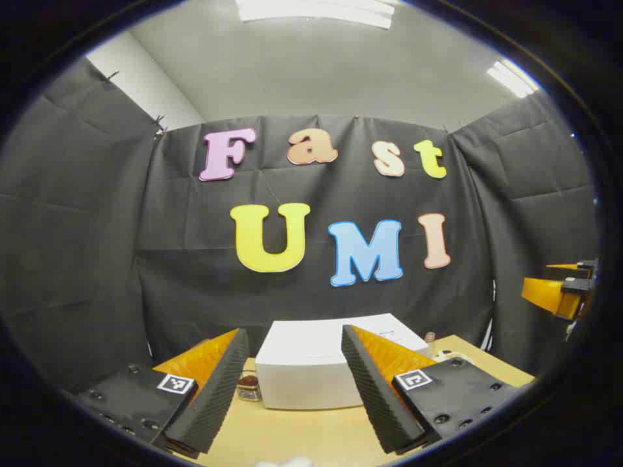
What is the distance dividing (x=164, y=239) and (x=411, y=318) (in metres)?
1.244

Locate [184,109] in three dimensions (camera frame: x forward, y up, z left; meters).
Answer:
(1.429, 1.436, 1.222)

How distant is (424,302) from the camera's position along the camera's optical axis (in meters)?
0.878

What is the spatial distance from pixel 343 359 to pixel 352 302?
46.9 cm

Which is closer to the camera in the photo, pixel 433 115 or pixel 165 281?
pixel 165 281

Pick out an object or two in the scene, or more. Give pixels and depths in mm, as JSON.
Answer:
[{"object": "microwave", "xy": [311, 370], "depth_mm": 386}]

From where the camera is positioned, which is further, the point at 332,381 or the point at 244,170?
the point at 244,170

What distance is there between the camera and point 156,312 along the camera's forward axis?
68.9 centimetres

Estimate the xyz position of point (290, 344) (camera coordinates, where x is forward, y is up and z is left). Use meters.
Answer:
(0.497, -0.351, 0.051)

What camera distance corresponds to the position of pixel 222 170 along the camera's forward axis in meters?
0.927

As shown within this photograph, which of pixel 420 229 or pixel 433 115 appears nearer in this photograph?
pixel 420 229

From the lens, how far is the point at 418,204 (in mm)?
1011

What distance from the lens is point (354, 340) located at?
117 millimetres

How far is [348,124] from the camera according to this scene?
1.090 meters

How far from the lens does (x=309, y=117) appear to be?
1.085m

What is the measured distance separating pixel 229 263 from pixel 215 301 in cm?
20.3

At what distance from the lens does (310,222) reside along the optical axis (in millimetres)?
923

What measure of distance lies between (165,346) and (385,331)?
98.1 cm
